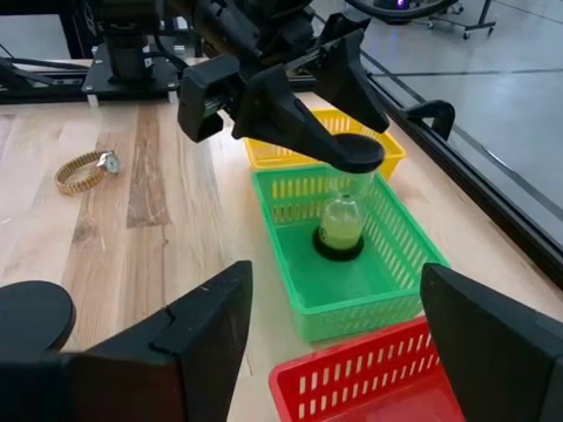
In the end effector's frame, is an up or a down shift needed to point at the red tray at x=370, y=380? down
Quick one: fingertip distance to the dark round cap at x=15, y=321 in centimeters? 14.0 cm
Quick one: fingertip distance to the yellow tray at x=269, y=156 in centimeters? 33.9 cm
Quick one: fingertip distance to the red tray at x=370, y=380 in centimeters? 14.9 cm
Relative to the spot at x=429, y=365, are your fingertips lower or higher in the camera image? higher
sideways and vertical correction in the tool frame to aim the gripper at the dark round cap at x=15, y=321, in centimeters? left by 12.9 cm, then down by 4.2 cm
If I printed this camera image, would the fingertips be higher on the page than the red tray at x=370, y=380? yes
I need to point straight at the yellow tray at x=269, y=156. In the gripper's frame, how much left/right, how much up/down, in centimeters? left by 4.8 cm, then down by 3.7 cm
